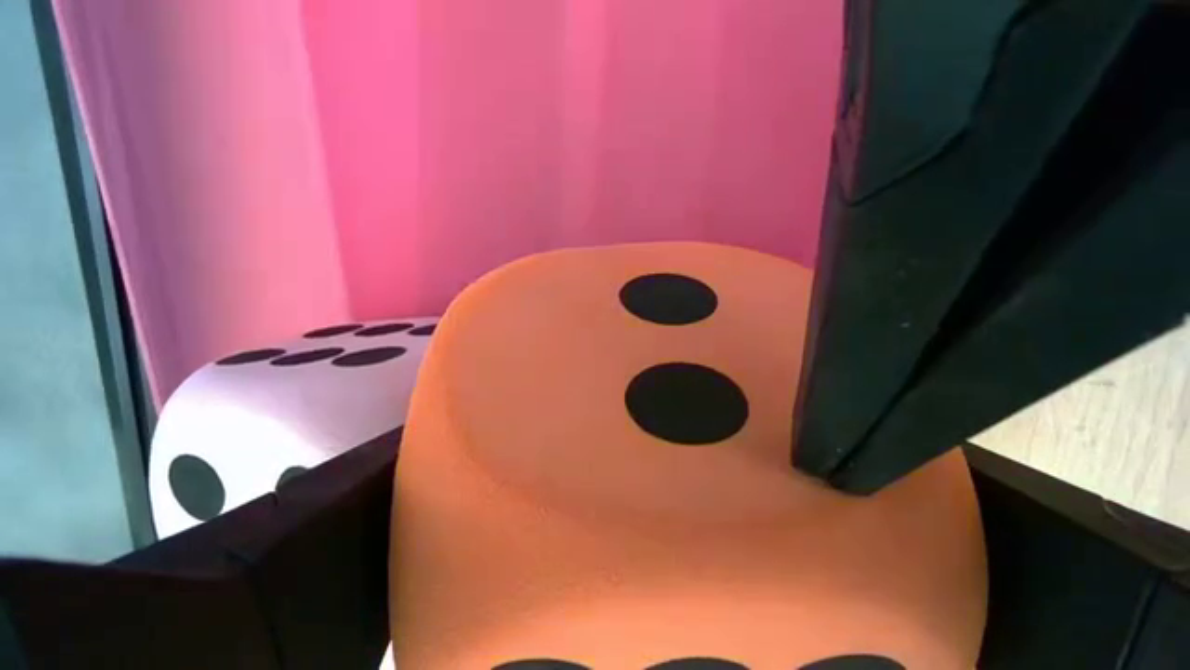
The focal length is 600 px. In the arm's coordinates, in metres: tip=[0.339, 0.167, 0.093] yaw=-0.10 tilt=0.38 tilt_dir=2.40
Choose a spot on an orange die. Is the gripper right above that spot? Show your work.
Orange die: pixel (670, 484)
Spot straight below the gripper: (656, 445)
Offset right in the picture ≈ 0.009 m
Offset up in the picture ≈ 0.007 m, ignoring height (the point only appears below the landing spot because of the viewpoint)
Picture right, in the arm's axes = (cos(yaw), sin(yaw)) = (cos(-0.10), sin(-0.10)) = (0.995, -0.100)
Picture up, in the arm's axes = (-sin(yaw), cos(yaw)) = (0.100, 0.995)
Move = offset right · picture right + offset up · picture up = 0.009 · (0.995, -0.100) + 0.007 · (0.100, 0.995) = (0.010, 0.006) m
Target = tip + move = (0.339, 0.167) + (0.010, 0.006) = (0.349, 0.173) m
Length of the move = √(0.010² + 0.006²) = 0.012 m
Lined up (within 0.02 m)? 0.012 < 0.02, so yes
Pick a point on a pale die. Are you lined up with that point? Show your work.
Pale die: pixel (242, 419)
Spot straight below the gripper: (656, 445)
Offset right in the picture ≈ -0.090 m
Offset up in the picture ≈ -0.001 m
Picture right, in the arm's axes = (cos(yaw), sin(yaw)) = (cos(-0.10), sin(-0.10)) = (0.995, -0.100)
Picture up, in the arm's axes = (-sin(yaw), cos(yaw)) = (0.100, 0.995)
Move = offset right · picture right + offset up · picture up = -0.090 · (0.995, -0.100) + (-0.001) · (0.100, 0.995) = (-0.090, 0.008) m
Target = tip + move = (0.339, 0.167) + (-0.090, 0.008) = (0.249, 0.175) m
Length of the move = √((-0.090)² + 0.008²) = 0.090 m
Lined up (within 0.02 m)? 0.090 ≥ 0.02, so no
